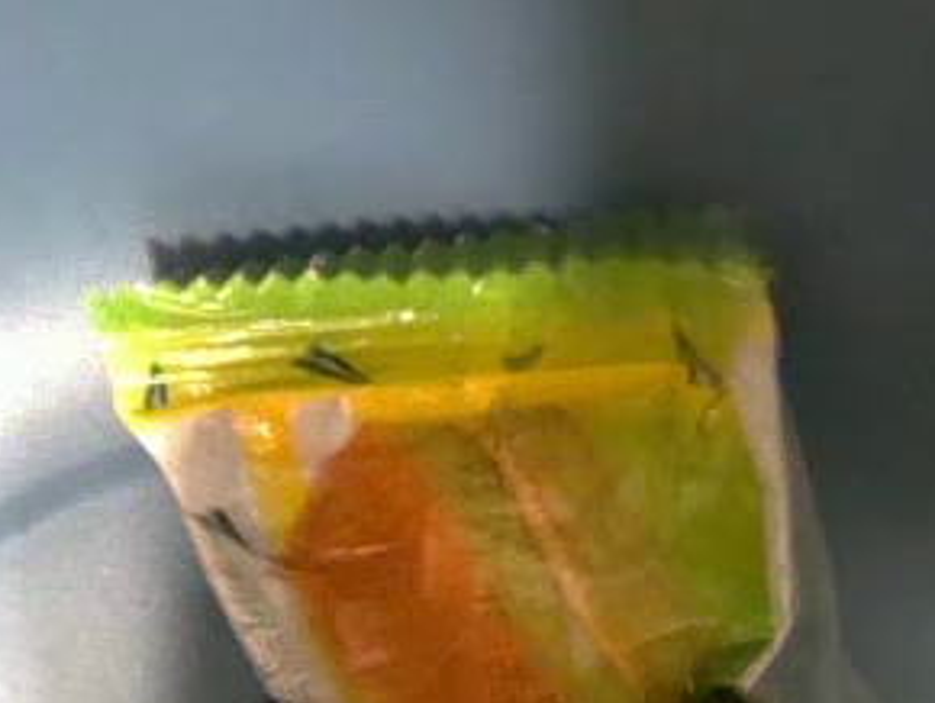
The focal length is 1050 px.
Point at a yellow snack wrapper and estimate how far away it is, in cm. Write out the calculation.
Pixel: (459, 424)
Opposite edges: (230, 616), (787, 574)
Size in the image = √((787 − 230)² + (616 − 574)²) = 559 px
Actual size ≈ 4.5 cm
Distance = focal length × actual size / size in the image = 1050 × 4.5 / 559 = 8.5 cm
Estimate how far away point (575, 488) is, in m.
0.083
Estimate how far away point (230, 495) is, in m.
0.082
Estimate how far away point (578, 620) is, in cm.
8.3
